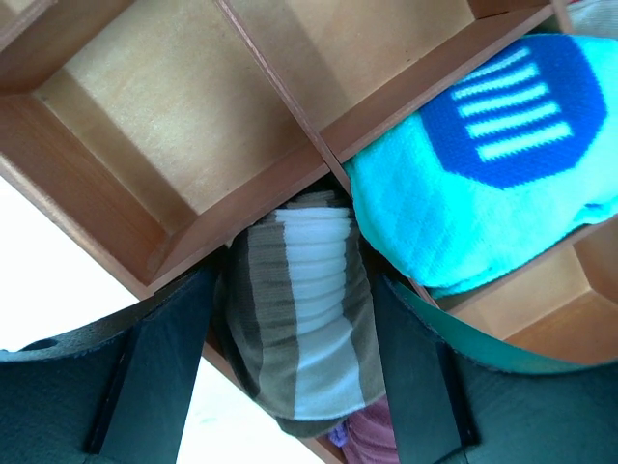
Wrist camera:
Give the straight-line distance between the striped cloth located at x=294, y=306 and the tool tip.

15 mm.

